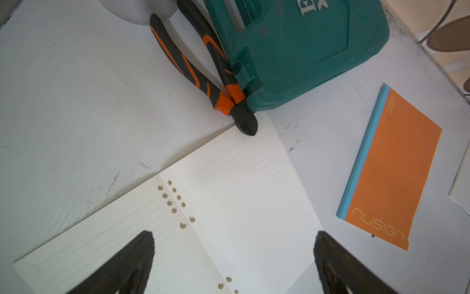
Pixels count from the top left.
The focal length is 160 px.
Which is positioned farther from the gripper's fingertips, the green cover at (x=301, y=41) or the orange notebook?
the orange notebook
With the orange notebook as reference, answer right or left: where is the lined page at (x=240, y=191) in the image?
left
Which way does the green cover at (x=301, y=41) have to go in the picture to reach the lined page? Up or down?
down
